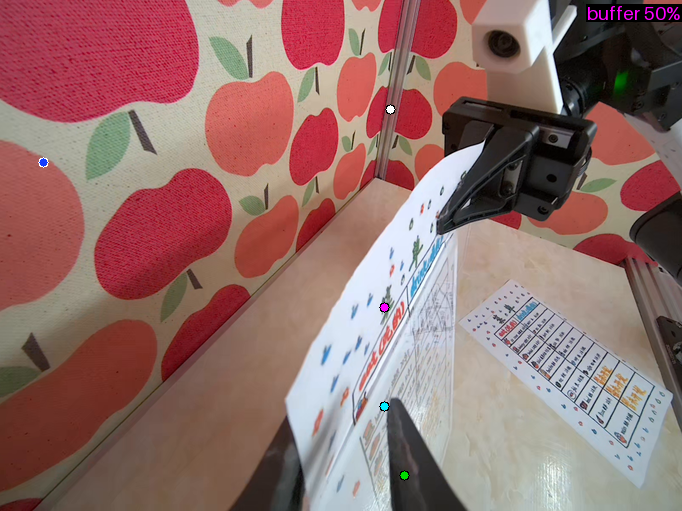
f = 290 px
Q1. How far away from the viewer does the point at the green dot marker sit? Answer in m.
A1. 0.068 metres

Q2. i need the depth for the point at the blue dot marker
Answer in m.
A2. 0.237 metres

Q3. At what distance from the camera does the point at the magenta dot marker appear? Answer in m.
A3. 0.112 metres

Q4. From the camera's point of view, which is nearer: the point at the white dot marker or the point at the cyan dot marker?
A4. the point at the cyan dot marker

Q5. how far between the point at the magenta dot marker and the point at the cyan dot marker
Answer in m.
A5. 0.051 metres

